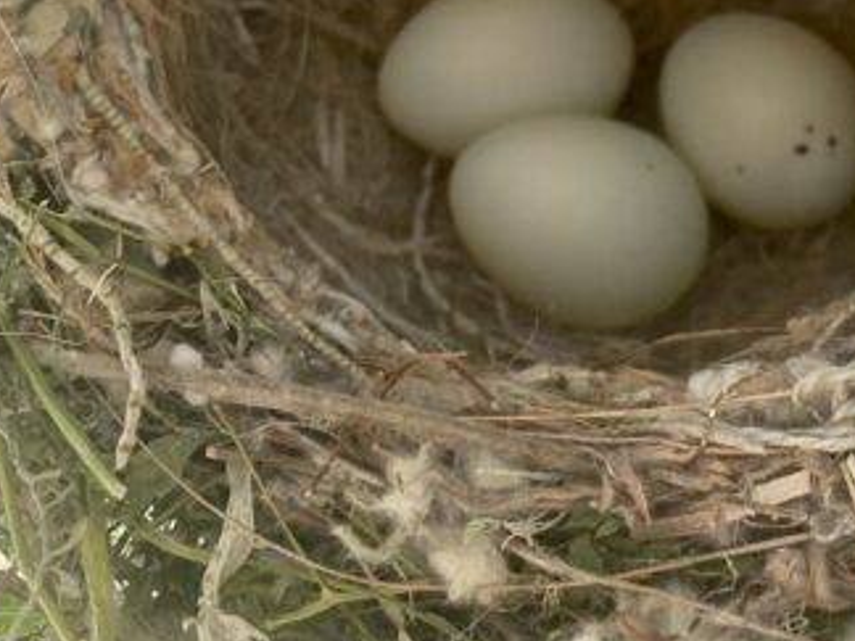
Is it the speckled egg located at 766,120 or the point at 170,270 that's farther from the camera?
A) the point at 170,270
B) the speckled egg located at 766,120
B
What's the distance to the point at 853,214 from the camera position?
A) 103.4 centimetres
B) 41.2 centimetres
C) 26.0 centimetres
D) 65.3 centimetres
C
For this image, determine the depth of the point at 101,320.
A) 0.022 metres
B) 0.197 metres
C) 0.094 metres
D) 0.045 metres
B
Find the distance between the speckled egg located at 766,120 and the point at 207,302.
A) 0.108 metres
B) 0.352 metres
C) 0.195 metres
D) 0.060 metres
D
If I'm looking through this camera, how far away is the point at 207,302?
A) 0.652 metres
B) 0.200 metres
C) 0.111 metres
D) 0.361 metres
B
